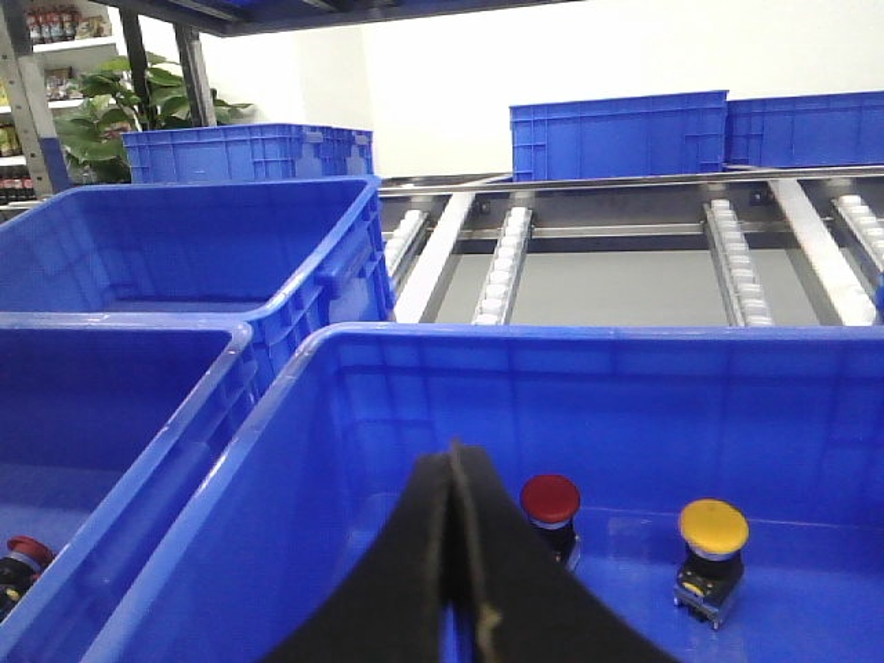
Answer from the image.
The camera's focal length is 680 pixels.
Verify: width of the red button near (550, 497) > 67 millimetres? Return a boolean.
false
